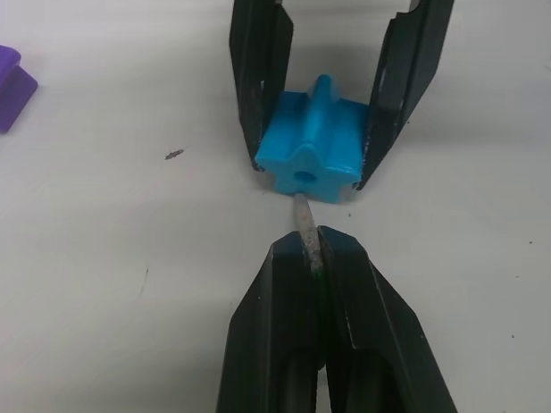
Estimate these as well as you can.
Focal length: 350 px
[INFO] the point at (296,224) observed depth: 4.9 inches.
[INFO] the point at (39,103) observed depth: 6.9 inches.
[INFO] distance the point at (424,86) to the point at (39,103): 7.0 inches.
